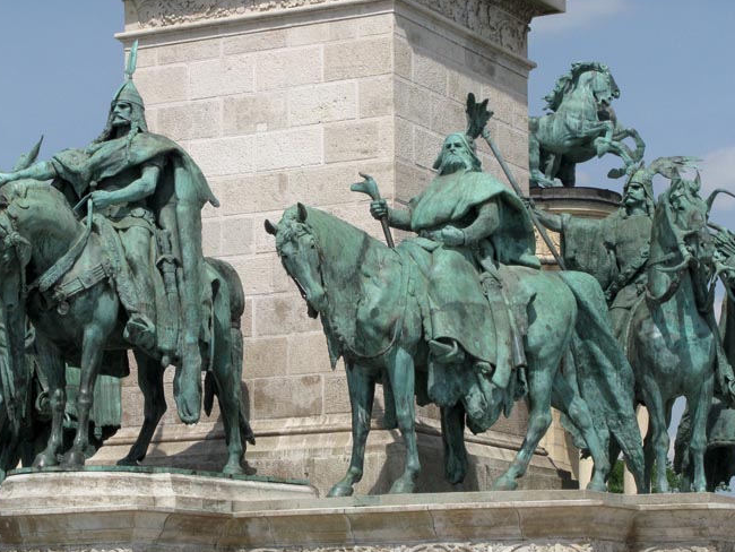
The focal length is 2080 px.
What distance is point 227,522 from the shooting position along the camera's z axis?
18.6 m

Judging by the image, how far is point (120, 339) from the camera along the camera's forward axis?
1932cm

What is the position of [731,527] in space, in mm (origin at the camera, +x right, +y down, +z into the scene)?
(3077, 2129, 17651)

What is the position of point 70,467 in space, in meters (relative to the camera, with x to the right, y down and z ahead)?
(-2.62, 1.69, 18.44)

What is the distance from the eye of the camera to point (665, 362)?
2020 cm

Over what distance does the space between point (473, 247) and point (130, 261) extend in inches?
126

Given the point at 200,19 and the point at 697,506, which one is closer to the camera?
the point at 697,506

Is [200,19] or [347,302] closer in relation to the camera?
[347,302]

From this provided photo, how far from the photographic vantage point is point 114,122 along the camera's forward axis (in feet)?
66.0

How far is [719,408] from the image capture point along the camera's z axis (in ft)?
74.5

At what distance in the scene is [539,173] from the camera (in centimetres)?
3883

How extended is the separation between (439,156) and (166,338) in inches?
135

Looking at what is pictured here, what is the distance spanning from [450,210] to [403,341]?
146cm

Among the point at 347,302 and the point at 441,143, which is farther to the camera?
the point at 441,143

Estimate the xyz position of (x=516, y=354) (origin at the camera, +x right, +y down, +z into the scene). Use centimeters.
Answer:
(136, 72, 1902)

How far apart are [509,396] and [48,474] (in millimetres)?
4226

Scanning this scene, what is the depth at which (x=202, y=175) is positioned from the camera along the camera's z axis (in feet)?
66.5

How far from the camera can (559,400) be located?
2015 cm

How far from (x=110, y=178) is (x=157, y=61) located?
335 centimetres

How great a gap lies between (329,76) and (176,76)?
73.8 inches

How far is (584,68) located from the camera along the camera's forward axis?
1579 inches
